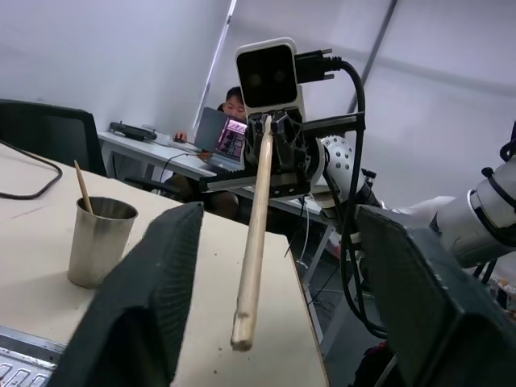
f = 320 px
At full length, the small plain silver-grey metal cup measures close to 98mm.
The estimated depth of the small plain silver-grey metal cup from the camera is 333mm.
